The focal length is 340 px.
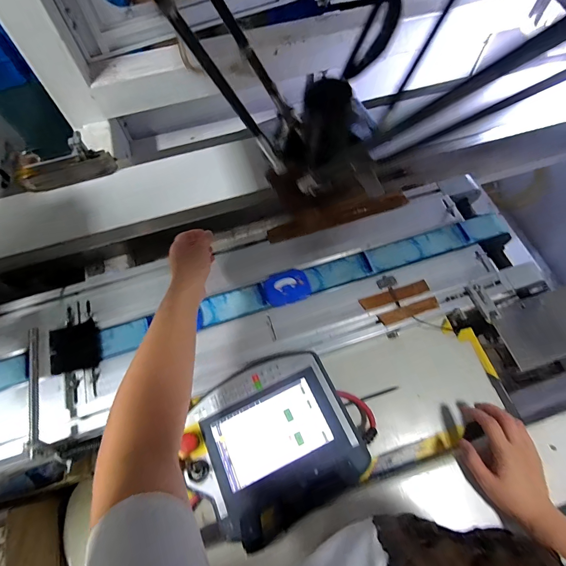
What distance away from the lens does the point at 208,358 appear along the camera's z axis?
585 millimetres

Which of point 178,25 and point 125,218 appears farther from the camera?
point 125,218

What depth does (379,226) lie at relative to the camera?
662 mm

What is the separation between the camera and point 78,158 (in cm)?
73.9

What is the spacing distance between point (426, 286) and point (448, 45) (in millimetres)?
585

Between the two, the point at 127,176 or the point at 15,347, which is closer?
the point at 15,347

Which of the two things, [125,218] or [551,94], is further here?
[551,94]

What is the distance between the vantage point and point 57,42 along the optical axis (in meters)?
0.73

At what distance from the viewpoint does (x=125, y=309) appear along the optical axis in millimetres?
609

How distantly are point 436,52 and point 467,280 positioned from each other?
569 millimetres

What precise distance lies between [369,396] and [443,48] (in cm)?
79.7

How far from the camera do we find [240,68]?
0.51 metres

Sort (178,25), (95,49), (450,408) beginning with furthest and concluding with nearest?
(95,49) → (450,408) → (178,25)

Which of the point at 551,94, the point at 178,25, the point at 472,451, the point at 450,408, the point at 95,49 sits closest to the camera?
the point at 178,25

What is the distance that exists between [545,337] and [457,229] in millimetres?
581

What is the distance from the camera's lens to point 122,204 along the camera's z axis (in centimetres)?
77.4

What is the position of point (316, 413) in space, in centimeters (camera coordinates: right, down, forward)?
(4.8, 18.8, 49.0)

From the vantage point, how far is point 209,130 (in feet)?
3.49

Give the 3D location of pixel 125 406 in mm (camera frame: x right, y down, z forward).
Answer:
(-155, 122, 335)

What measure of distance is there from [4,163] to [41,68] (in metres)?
0.63

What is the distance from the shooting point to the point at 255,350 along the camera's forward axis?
595 millimetres

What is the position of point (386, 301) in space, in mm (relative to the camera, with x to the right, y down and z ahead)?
(179, 32, 590)

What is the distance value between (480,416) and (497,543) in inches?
9.58
